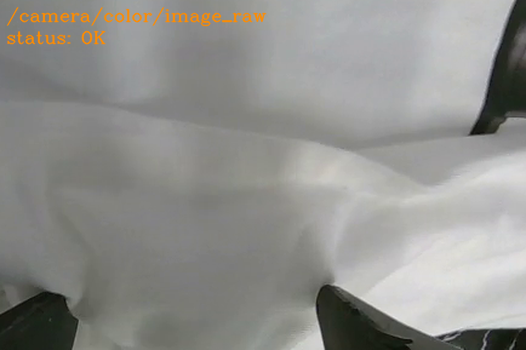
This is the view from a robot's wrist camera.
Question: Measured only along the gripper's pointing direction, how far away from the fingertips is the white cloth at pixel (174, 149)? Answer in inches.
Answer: 1.0 in

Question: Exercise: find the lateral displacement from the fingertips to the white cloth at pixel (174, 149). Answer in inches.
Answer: Left 0.2 in

